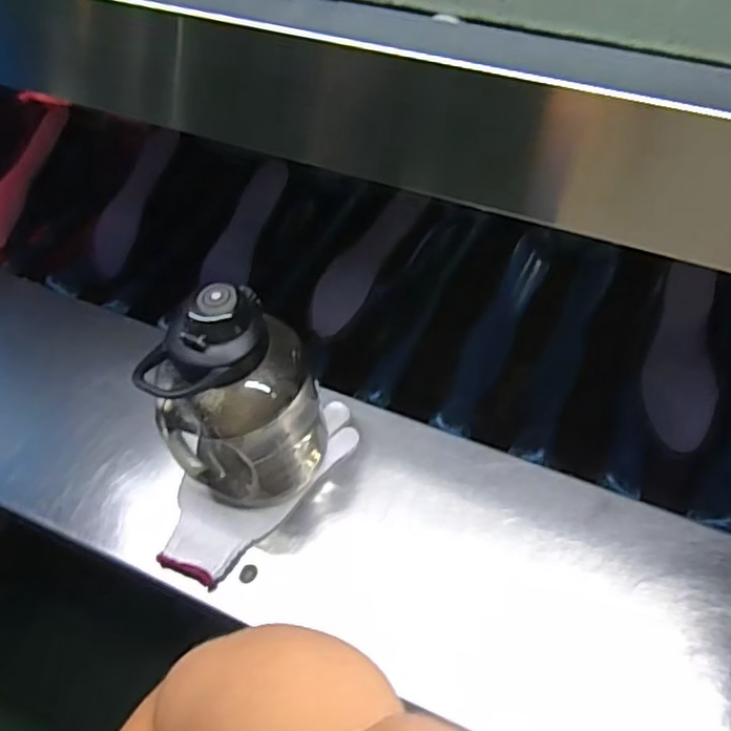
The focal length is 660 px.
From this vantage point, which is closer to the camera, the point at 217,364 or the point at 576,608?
the point at 217,364

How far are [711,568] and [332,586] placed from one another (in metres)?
0.331

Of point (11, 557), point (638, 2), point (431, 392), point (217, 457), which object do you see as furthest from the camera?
point (11, 557)

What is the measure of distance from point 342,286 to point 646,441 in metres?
0.384

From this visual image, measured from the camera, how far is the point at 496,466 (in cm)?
62.7

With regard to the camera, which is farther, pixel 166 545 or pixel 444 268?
pixel 444 268

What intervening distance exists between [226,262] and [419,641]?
19.26 inches

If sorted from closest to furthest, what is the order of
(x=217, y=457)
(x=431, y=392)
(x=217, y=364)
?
(x=217, y=364) → (x=217, y=457) → (x=431, y=392)

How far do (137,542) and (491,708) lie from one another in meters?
0.336

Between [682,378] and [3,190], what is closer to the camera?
[682,378]

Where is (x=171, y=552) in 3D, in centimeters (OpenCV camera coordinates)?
(-16.4, 16.0, 60.3)

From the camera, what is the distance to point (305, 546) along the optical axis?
2.026 feet

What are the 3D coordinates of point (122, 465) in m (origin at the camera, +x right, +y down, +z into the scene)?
(-0.232, 0.094, 0.672)

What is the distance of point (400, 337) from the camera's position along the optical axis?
0.807m

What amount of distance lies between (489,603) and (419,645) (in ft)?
0.229

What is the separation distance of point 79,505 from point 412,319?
41.0cm

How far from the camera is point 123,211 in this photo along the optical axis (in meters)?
0.898

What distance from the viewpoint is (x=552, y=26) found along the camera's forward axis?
0.351m

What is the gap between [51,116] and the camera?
93.7 centimetres

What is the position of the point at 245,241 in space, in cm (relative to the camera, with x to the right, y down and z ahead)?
(-14.6, -15.8, 82.6)

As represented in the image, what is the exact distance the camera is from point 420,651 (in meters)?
0.580

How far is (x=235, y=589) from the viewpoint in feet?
1.968

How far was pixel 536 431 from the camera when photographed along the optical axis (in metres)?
0.712
